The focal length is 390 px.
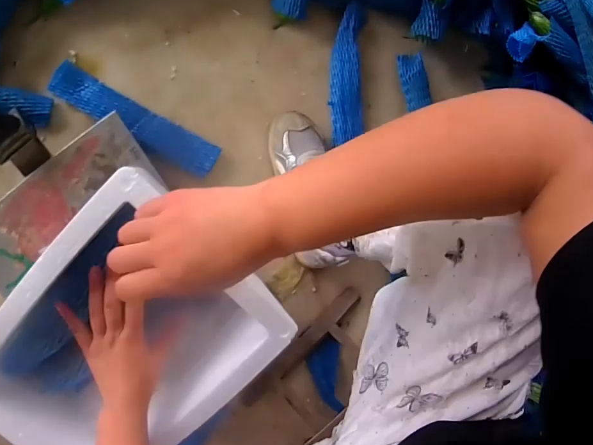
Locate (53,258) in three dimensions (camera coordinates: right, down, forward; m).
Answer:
(-0.215, 0.031, 0.301)

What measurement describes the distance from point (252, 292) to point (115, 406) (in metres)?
0.177

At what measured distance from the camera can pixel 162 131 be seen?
52.9 centimetres

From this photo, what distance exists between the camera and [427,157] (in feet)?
0.700

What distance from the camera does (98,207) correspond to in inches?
12.02

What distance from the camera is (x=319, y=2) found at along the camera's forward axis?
55.3 cm

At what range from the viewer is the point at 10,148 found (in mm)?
404

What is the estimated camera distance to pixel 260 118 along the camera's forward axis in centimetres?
58.4

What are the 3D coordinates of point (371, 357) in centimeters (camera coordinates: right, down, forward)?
(8.9, 14.8, 42.1)

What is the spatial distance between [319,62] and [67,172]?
0.413 metres

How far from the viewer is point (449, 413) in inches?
13.41

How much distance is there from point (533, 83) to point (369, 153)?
56.4 centimetres

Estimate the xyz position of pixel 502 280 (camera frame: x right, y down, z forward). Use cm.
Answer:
(16.8, 4.3, 28.2)

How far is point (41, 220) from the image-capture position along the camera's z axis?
0.443m

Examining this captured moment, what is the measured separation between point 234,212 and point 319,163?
0.214 feet

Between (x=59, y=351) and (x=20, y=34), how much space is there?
1.590 ft

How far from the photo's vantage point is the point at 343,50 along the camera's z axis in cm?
58.7
